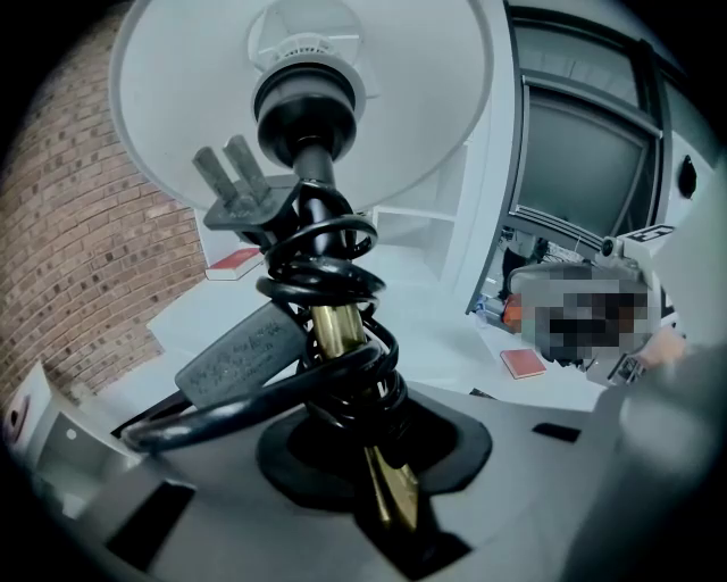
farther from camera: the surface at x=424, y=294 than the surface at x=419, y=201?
No.
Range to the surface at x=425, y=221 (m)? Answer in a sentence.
It's about 0.759m away.
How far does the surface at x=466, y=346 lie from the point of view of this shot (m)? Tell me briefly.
0.366m from the camera.
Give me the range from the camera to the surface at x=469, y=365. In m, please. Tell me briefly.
0.320m or so.
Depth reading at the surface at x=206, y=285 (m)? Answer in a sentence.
That's 0.529m.
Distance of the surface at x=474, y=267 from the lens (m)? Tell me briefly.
Maybe 0.698m.
